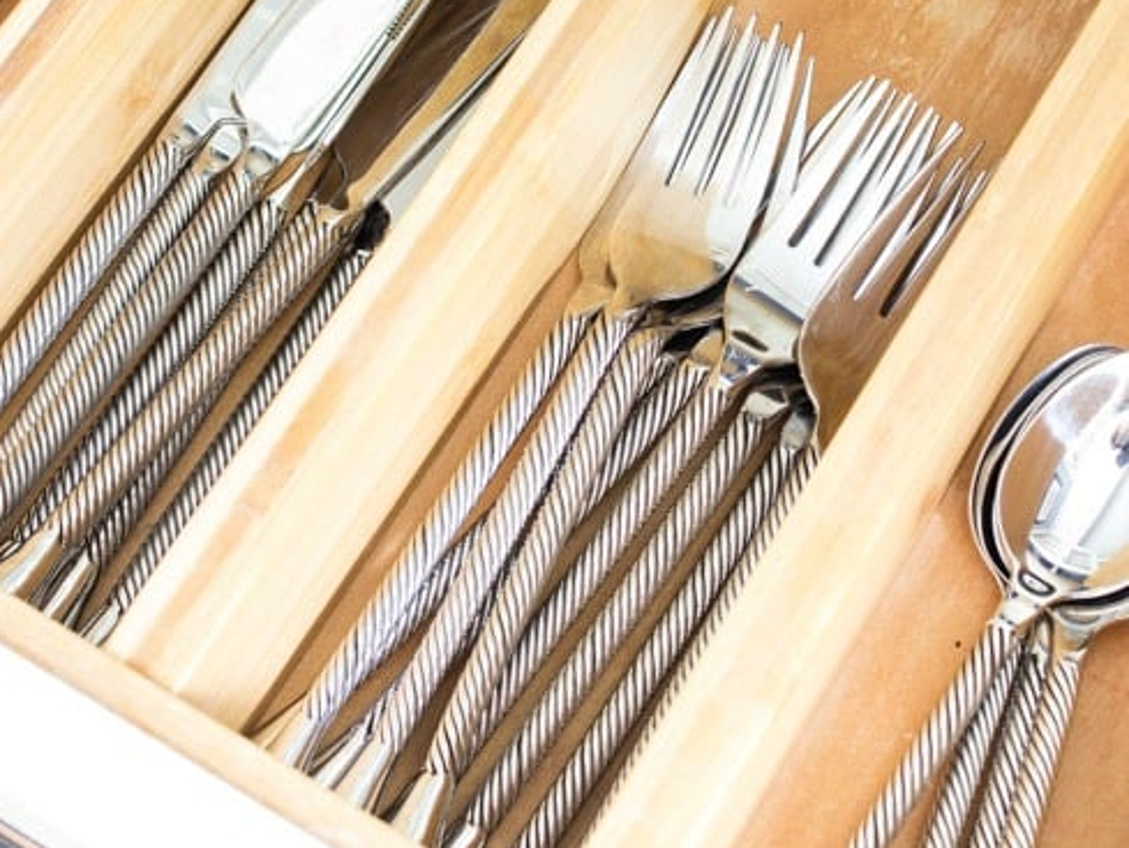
What's the camera's distance to the stacked knife at (252,211), in centimeters? A rough figure will do. Just the number.
77
Estimate the true distance between the soup spoon at (954,777) and the stainless steel fork at (548,387). In centimeters, please. A rough figure will do. Just the number.
13
Need depth of the stainless steel fork at (548,387) from the camera. In centimeters, please. A rough figure will do. Just the number.
76
Depth estimate for the stacked fork at (636,458), please. In centimeters, please. A rough figure will do. Just the number.
75
Where along the depth axis is the soup spoon at (954,777), counting from the camera, in centimeters? A rough figure will do. Just the number.
72
From where this photo was taken, how far away is pixel (386,10), in centimeters? A rough figure will do. Just the number.
78
